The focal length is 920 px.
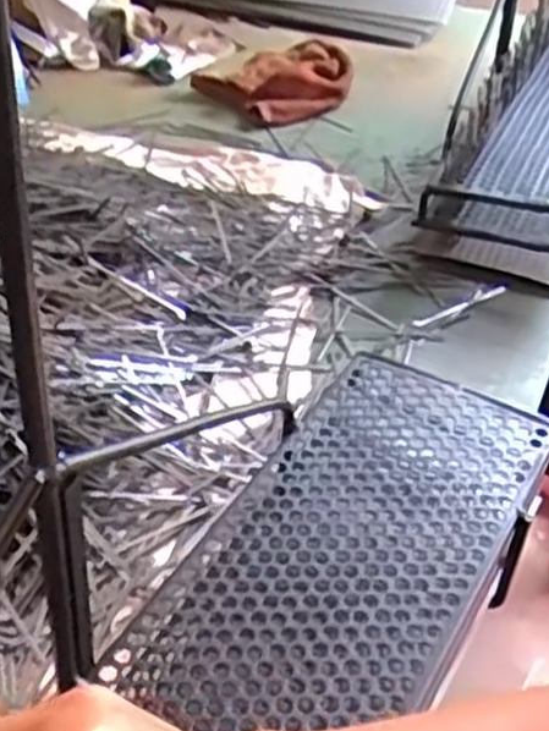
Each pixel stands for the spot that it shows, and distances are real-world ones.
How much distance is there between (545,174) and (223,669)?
901mm

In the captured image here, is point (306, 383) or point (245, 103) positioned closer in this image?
point (306, 383)

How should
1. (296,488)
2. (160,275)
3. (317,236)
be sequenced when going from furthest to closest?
1. (317,236)
2. (160,275)
3. (296,488)

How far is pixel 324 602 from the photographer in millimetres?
479

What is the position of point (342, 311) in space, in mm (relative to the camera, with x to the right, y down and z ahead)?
(62, -49, 847)

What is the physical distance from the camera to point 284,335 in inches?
31.85

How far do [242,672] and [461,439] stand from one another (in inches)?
8.65

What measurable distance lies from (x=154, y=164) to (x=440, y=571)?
2.338 ft

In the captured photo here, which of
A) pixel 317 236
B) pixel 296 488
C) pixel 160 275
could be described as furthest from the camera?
pixel 317 236

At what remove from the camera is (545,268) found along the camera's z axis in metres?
0.88

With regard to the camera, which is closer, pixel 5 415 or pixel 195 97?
pixel 5 415

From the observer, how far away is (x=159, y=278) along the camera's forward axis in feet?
2.78

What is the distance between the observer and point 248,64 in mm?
1218

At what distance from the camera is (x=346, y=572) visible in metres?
0.50

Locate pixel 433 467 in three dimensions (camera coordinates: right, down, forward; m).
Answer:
(0.095, 0.061, 0.557)

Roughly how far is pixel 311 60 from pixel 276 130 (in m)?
0.14

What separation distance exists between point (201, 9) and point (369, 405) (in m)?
1.09

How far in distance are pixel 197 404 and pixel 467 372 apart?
23.1cm

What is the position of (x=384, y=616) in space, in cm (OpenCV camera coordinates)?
(5.6, 12.9, 47.1)

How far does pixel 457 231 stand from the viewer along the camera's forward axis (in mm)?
902

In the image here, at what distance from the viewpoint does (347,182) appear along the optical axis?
3.384 feet

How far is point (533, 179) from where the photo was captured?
1.17m

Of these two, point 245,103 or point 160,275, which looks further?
point 245,103
